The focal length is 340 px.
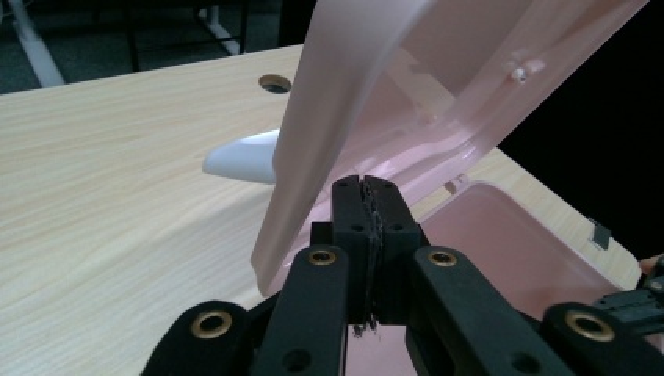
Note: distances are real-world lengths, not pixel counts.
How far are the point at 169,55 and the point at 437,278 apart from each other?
1705mm

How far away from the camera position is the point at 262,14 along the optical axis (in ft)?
6.456

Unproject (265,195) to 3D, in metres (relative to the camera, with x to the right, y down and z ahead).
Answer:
(-0.070, 0.009, 0.369)

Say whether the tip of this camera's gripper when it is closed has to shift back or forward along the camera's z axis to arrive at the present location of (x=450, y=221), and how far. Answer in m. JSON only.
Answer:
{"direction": "forward", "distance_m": 0.177}

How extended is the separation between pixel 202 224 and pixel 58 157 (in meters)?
0.161

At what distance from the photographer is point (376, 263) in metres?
0.082

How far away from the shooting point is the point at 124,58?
1.395 meters

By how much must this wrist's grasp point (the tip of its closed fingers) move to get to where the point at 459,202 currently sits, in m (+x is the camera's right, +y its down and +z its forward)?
(0.093, 0.006, 0.160)

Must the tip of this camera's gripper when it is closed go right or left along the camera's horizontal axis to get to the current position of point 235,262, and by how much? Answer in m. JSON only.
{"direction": "left", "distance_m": 0.097}

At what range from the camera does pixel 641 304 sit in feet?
0.719

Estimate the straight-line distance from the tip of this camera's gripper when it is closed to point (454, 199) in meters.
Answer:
0.167

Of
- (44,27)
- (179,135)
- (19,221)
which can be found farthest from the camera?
(44,27)

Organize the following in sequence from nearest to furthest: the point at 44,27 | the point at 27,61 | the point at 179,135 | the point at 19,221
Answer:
the point at 19,221 < the point at 179,135 < the point at 27,61 < the point at 44,27

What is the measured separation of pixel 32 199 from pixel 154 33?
1550 mm

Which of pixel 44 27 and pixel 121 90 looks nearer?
pixel 121 90

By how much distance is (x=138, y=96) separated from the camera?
415mm

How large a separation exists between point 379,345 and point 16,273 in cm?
29.6

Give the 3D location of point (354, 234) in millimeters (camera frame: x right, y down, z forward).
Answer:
(6, 11, 81)

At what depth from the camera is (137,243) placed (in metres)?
0.298

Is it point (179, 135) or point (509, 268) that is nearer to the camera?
point (509, 268)

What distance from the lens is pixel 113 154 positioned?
0.351 m

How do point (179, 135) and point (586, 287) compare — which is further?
point (179, 135)

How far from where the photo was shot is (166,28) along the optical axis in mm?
1609

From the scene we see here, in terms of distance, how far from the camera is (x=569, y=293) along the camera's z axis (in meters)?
0.260

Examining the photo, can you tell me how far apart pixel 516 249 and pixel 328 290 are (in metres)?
0.269

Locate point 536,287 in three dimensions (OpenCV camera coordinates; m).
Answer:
(0.171, 0.083, 0.279)
